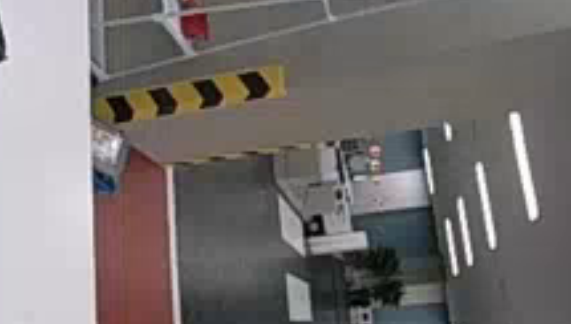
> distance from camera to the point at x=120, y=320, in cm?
About 261.3 cm.
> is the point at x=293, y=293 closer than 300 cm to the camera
No.
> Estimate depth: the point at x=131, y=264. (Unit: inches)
About 110.3 in.
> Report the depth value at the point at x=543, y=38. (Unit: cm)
About 214.1 cm.
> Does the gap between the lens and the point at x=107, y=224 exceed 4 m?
No.
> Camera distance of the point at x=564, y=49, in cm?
About 223.4 cm.
